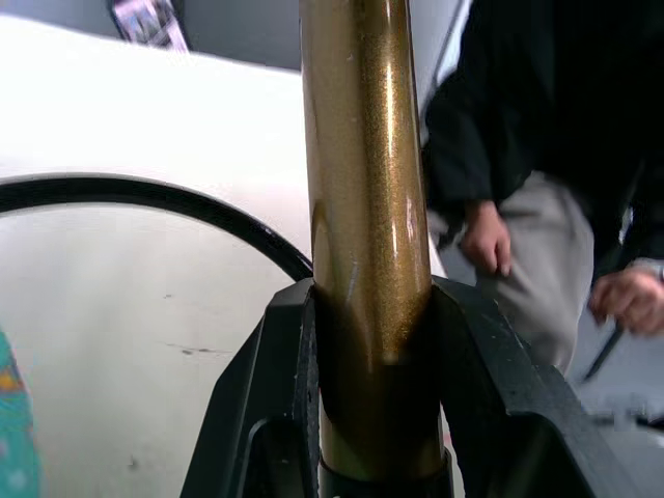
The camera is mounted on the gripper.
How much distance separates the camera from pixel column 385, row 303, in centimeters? roughly 7.8 centimeters
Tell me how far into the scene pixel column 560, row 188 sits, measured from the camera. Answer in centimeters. roughly 74.1 centimeters
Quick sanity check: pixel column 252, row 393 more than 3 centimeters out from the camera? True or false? true
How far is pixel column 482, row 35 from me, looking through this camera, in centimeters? roughly 74.8 centimeters
